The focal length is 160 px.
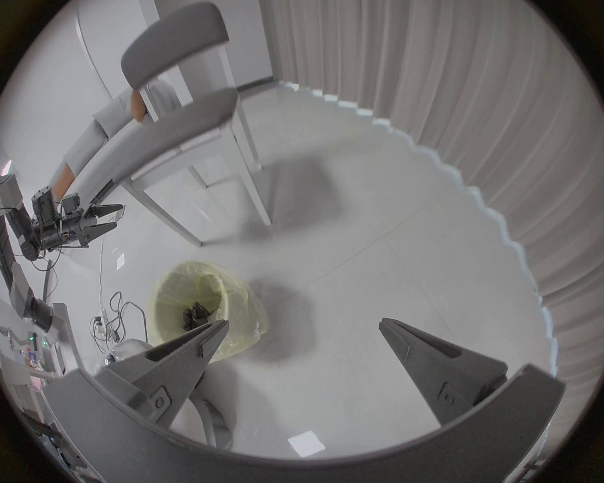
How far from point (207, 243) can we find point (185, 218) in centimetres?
25.0

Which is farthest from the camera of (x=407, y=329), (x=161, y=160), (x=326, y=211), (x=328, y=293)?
(x=326, y=211)

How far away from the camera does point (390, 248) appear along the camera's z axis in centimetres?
55.9

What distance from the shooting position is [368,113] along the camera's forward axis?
40.22 inches

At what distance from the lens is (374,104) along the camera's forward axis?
2.880 ft

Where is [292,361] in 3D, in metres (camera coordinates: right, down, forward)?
(-0.027, 0.372, 0.439)

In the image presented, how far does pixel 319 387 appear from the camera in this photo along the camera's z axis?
15.56 inches

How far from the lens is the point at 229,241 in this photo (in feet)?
2.114

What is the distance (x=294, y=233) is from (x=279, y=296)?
24.1 cm

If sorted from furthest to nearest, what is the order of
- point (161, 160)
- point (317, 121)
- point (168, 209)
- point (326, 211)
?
point (317, 121), point (168, 209), point (326, 211), point (161, 160)

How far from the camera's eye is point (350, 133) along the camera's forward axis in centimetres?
90.1

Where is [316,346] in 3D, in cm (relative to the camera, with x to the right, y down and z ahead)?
(4.7, 32.5, 45.3)

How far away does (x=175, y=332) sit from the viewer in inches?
12.43

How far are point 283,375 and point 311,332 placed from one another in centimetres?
16.7

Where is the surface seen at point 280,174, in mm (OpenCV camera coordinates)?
(-104, -335, 778)

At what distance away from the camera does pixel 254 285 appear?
0.558m

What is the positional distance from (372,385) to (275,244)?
1.944 ft

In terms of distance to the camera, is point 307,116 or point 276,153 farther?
point 307,116

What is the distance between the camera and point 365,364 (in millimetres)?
410

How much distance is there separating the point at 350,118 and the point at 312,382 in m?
1.518

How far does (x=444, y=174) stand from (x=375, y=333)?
0.916 metres

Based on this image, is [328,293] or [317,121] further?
[317,121]

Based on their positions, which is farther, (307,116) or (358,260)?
(307,116)
